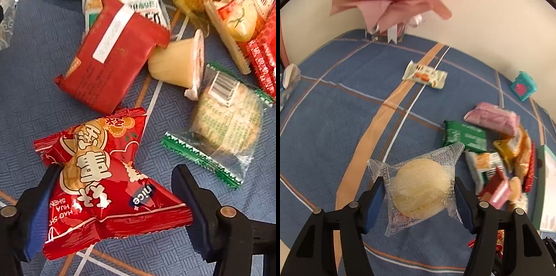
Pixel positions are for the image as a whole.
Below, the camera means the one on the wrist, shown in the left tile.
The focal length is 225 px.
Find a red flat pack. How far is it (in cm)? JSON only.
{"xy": [115, 50], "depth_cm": 13.6}
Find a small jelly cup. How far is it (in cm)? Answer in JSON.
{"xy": [181, 65], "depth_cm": 13.9}
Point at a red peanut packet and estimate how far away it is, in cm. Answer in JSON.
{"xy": [107, 183], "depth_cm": 8.6}
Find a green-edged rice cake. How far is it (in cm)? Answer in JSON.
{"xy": [223, 123], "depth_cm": 13.5}
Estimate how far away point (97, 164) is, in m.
0.094
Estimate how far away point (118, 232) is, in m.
0.078
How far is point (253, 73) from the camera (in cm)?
16.2
